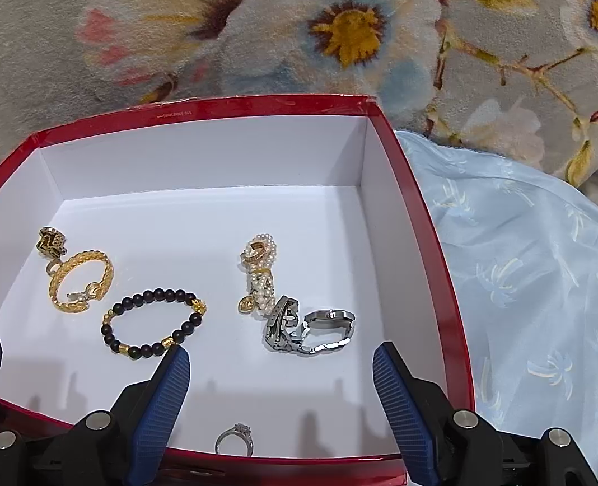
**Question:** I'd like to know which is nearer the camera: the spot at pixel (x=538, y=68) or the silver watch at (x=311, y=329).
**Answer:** the silver watch at (x=311, y=329)

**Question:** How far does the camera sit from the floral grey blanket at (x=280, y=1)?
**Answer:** 25.3 centimetres

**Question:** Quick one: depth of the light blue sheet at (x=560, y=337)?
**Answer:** 21.3 centimetres

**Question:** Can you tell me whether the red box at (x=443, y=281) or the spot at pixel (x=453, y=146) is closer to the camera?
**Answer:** the red box at (x=443, y=281)

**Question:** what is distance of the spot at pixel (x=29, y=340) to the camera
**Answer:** 20.0 centimetres

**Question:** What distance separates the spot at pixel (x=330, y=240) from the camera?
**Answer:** 26.7 centimetres

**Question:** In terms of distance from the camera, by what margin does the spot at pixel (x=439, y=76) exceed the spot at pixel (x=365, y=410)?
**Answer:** 13.6 centimetres

